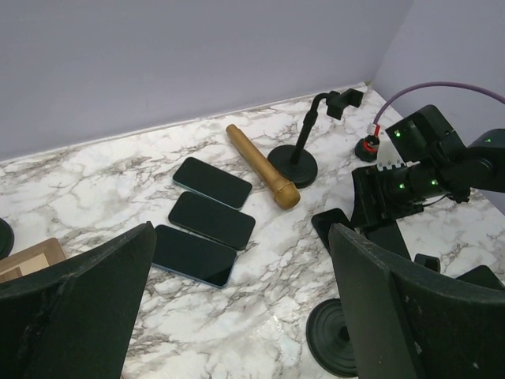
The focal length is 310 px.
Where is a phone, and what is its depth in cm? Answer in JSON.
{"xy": [195, 175], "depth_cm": 60.3}
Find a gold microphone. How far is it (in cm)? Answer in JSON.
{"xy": [286, 195], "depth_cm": 57.2}
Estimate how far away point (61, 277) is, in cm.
8.4
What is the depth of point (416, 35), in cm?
78.4
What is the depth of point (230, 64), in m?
0.648
